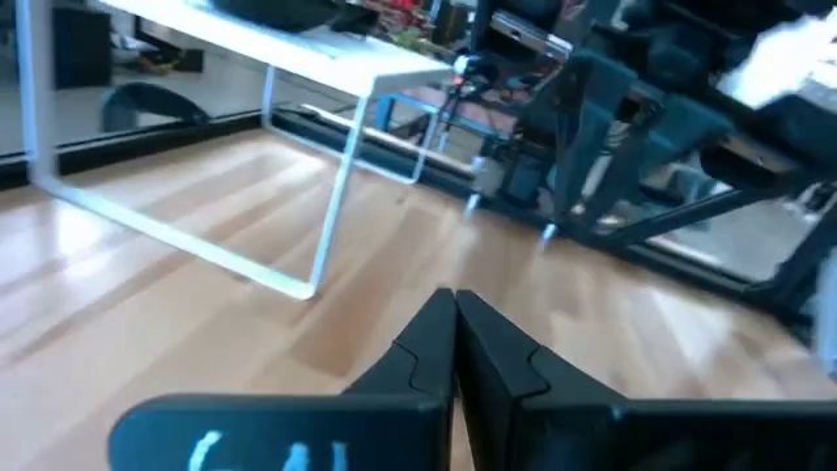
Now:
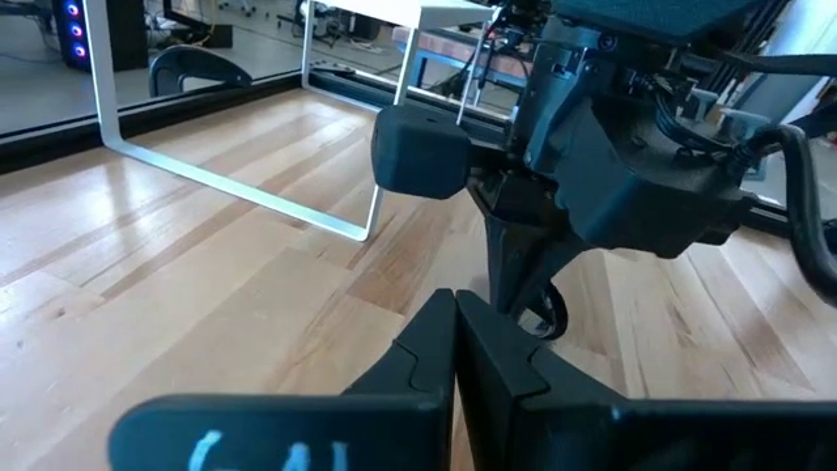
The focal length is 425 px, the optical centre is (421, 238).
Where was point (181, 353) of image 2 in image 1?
[88, 430]
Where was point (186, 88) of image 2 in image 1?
[138, 124]
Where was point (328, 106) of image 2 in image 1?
[289, 148]
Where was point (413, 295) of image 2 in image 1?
[357, 357]
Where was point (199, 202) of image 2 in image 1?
[133, 251]
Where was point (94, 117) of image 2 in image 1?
[30, 153]
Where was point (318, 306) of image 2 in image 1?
[251, 372]
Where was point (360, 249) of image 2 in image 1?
[303, 308]
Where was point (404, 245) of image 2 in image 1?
[351, 303]
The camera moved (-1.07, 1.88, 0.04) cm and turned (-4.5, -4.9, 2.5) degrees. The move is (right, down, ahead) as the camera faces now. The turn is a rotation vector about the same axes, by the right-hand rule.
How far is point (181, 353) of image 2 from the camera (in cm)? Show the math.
In image 1: (88, 430)
Lens distortion: small
With the camera's turn undone = (88, 430) rotated by (4.5, 4.9, -2.5) degrees = (159, 394)
Parallax in y = 394 - 353 = 41 px
Pixels from centre = 394 - 238 = 156 px
Depth = (focal length × move down - pixels from centre × move ahead) / parallax = (425 × 1.88 - 156 × 0.04) / 41 = (799 - 6.24) / 41 = 792.76 / 41 = 19.3 cm
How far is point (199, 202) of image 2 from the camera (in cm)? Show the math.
In image 1: (133, 251)
Lens distortion: small
With the camera's turn undone = (133, 251) rotated by (4.5, 4.9, -2.5) degrees = (183, 229)
Parallax in y = 229 - 202 = 27 px
Pixels from centre = 229 - 238 = -9 px
Depth = (focal length × move down - pixels from centre × move ahead) / parallax = (425 × 1.88 - (-9) × 0.04) / 27 = (799 - (-0.36)) / 27 = 799.36 / 27 = 29.6 cm
